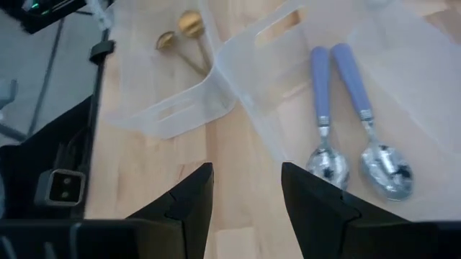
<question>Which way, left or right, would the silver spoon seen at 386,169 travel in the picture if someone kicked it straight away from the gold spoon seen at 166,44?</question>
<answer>right</answer>
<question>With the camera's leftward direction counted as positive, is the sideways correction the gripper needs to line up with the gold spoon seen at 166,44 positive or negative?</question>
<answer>positive</answer>
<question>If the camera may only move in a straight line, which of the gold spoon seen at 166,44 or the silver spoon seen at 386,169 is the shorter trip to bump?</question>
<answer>the silver spoon</answer>
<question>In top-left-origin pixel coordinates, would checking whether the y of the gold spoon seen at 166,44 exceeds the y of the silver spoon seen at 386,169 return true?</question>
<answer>no</answer>
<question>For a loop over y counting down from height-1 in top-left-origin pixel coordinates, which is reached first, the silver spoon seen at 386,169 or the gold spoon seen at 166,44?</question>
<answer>the silver spoon</answer>
